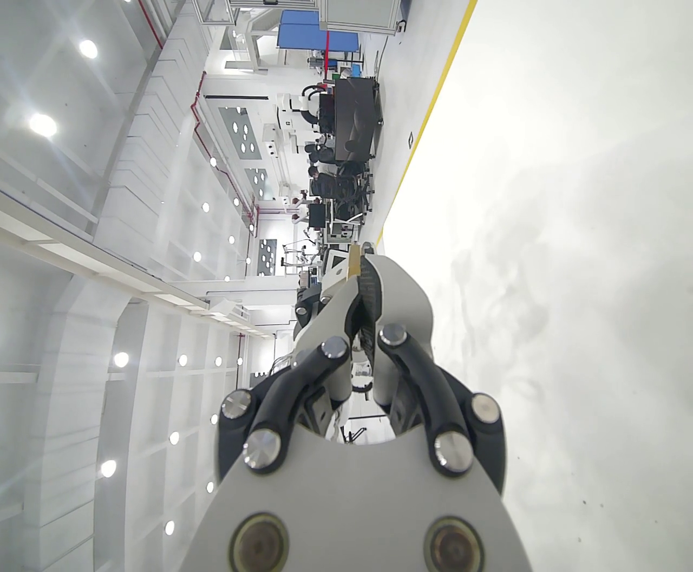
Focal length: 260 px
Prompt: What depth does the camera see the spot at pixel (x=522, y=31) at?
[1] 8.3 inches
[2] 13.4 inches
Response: [1]

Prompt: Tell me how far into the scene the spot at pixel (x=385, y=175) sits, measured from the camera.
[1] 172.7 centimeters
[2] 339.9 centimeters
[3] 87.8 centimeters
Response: [2]

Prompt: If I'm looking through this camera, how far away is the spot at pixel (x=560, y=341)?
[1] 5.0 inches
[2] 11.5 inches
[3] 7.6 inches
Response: [3]

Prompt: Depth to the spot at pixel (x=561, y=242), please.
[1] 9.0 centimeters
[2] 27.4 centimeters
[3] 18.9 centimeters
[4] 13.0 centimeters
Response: [3]

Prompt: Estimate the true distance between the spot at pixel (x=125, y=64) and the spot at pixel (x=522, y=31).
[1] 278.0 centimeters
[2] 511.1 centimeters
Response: [2]

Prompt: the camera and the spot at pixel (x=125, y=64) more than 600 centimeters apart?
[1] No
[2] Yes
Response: [1]

